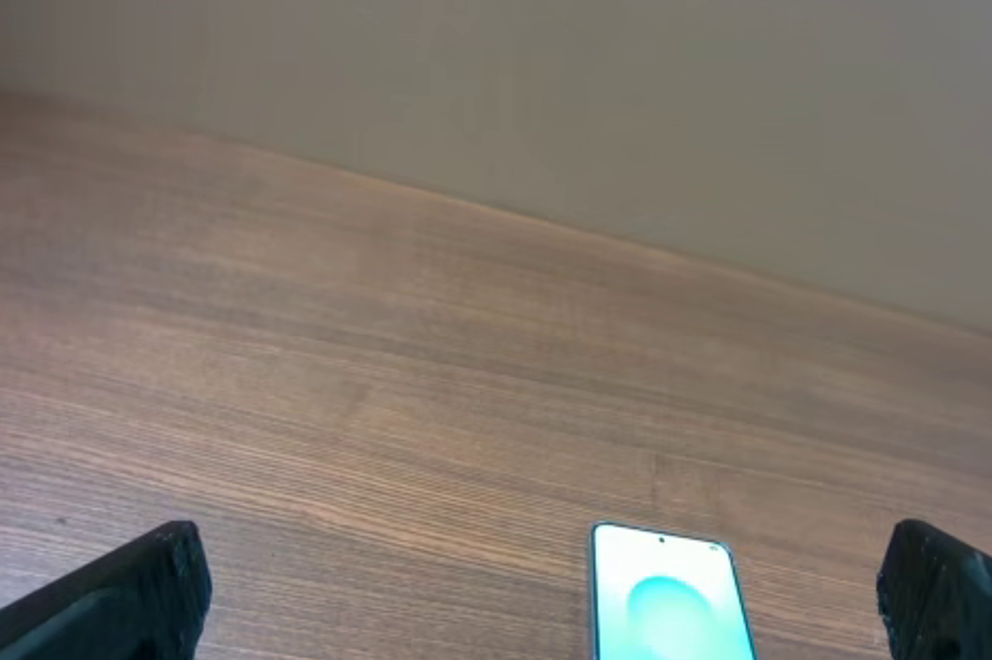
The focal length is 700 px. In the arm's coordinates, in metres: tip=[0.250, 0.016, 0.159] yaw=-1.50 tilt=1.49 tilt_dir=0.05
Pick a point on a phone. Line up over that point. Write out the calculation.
Phone: pixel (669, 620)
Spot straight below the gripper: below the picture
Offset right in the picture ≈ 0.095 m
Offset up in the picture ≈ 0.119 m
Picture right, in the arm's axes = (cos(yaw), sin(yaw)) = (cos(-1.50), sin(-1.50)) = (0.071, -0.997)
Picture up, in the arm's axes = (-sin(yaw), cos(yaw)) = (0.997, 0.071)
Move = offset right × picture right + offset up × picture up = 0.095 × (0.071, -0.997) + 0.119 × (0.997, 0.071) = (0.125, -0.086) m
Target = tip + move = (0.250, 0.016) + (0.125, -0.086) = (0.375, -0.070) m
Distance to move = √(0.125² + (-0.086)²) = 0.152 m
Lined up before the move (within 0.02 m)? 0.152 ≥ 0.02, so no
